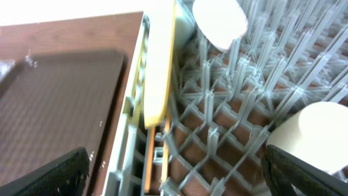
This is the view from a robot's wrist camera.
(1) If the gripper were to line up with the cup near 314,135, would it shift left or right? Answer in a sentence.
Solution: To center on the cup near 314,135, the arm must translate right.
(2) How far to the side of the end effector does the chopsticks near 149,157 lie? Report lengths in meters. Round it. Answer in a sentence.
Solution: To be in line with the chopsticks near 149,157, the fingertips should slide 0.04 meters to the left.
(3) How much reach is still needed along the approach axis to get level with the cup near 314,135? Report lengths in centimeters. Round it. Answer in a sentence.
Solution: Measured along the approach axis, the fingertips are short of the cup near 314,135 by 7 centimeters.
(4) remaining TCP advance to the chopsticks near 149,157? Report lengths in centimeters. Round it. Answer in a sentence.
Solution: Counting only the direction the gripper points, the chopsticks near 149,157 is ahead of the jaw tips by 13 centimeters.
